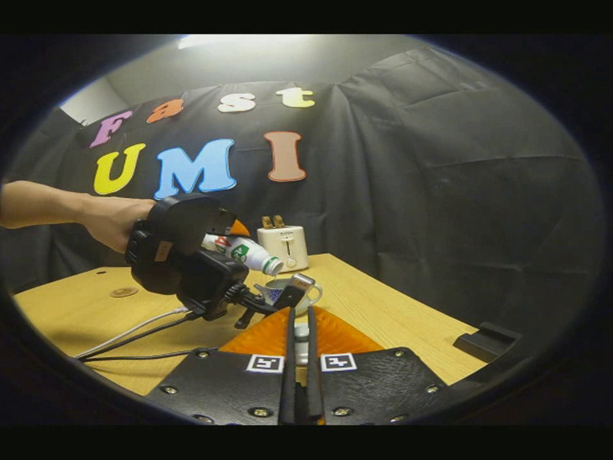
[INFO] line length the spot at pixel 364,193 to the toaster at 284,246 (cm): 46
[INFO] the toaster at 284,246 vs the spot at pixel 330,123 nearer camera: toaster at 284,246
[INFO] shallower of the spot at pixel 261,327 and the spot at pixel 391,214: spot at pixel 261,327
